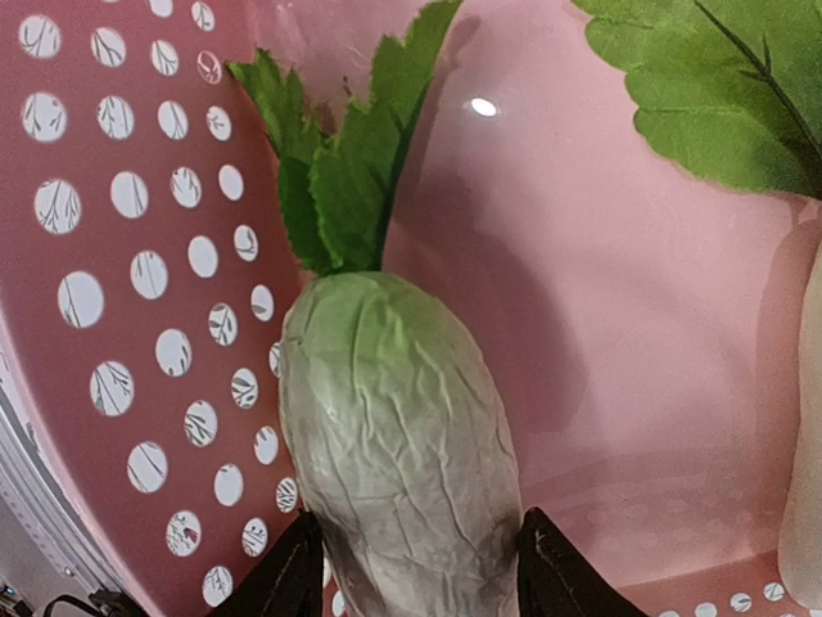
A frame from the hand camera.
I need to point straight at the pink basket @ 626,292. How much left/right, how much up/down in cm? Round it. Say it as you would aloud. -> Five centimetres to the right / five centimetres up.
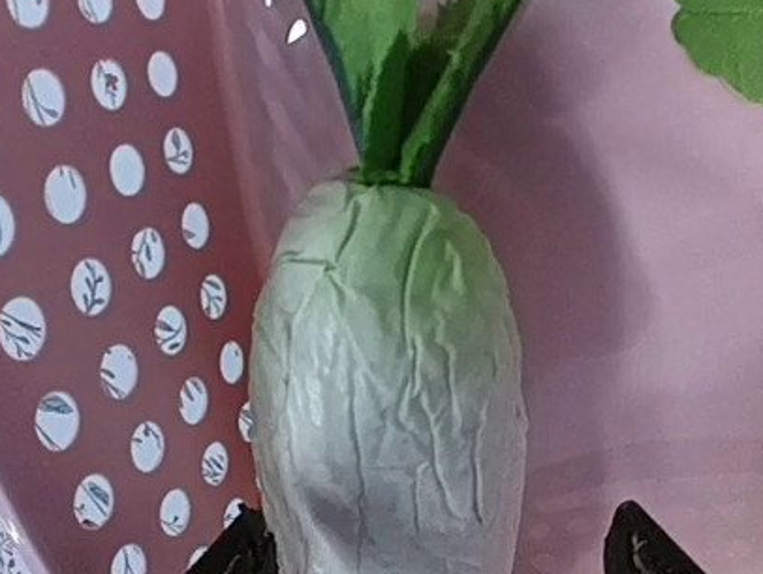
I need to point straight at the pink basket @ 98,108. How much left/right, how much up/down in cm? Round it. Say it as you would aloud. -> Six centimetres to the left / six centimetres up.
